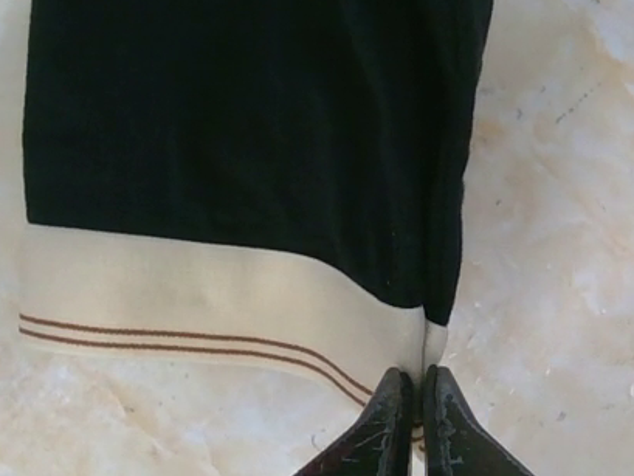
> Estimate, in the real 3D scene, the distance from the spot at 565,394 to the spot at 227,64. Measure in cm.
15.8 cm
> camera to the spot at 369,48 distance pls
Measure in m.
0.188 m
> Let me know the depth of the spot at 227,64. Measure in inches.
7.8 in
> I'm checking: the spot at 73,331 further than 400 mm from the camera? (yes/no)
no
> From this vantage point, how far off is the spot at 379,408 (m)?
0.113 m
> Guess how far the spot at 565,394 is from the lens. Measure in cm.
23.0 cm
